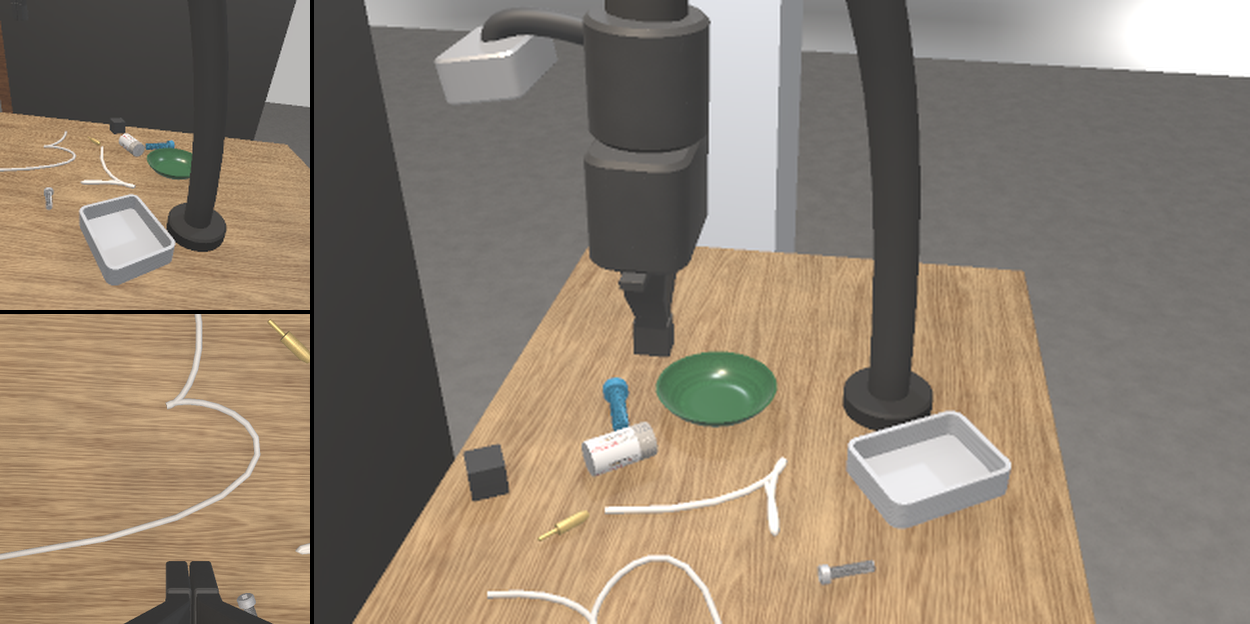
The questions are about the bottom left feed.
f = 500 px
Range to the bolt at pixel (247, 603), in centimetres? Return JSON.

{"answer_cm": 42.8}

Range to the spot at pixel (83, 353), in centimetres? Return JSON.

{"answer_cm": 41.2}

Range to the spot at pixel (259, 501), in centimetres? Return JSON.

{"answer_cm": 43.0}

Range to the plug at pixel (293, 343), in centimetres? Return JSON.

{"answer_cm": 40.0}

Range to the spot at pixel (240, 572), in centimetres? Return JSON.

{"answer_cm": 44.0}

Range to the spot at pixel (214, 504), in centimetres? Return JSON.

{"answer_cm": 43.1}

